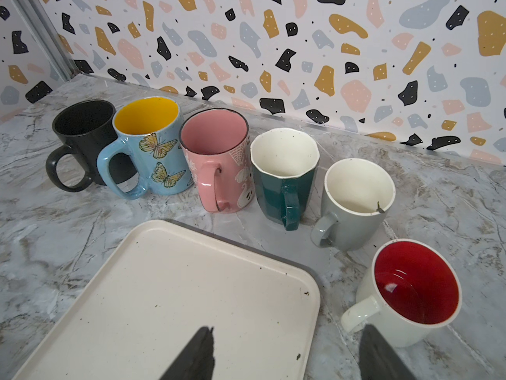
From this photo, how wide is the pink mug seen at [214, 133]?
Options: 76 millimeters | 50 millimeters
76 millimeters
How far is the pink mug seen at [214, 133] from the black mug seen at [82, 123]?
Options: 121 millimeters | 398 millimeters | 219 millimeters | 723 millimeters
219 millimeters
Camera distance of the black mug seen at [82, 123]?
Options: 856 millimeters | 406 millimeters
406 millimeters
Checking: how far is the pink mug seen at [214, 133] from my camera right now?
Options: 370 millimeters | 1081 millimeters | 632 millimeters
370 millimeters
